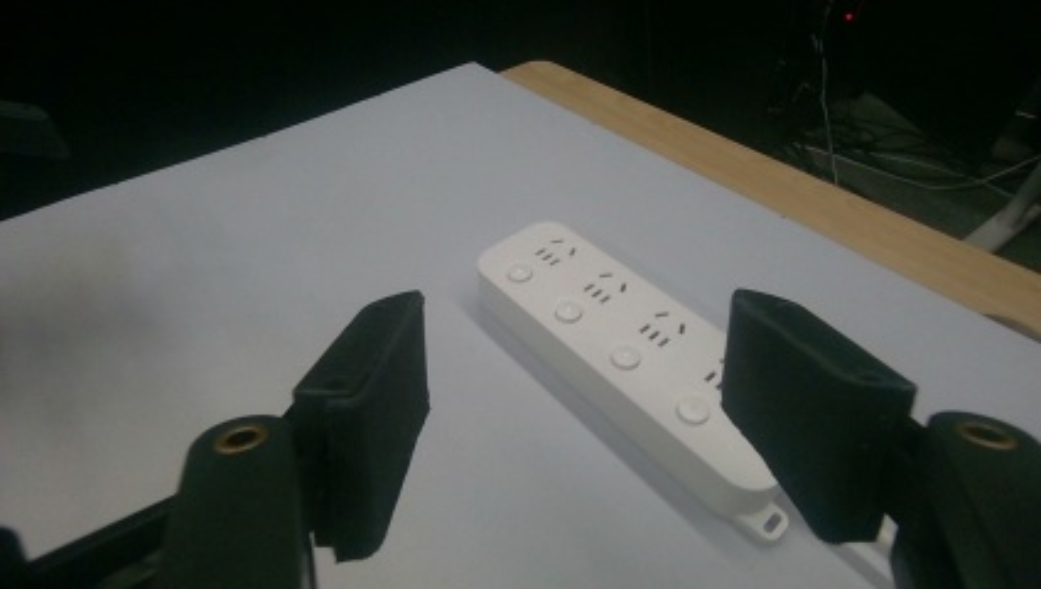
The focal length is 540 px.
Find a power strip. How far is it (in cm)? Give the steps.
Location: (634, 349)
Endpoints: (611, 418), (701, 317)
Size in the image = √((701 − 611)² + (418 − 317)²) = 135 px
Actual size ≈ 7.3 cm
Distance from the camera = focal length × actual size / size in the image = 540 × 7.3 / 135 = 29.2 cm
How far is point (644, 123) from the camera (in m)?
0.538
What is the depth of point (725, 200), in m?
0.413
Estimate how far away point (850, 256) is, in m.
0.363
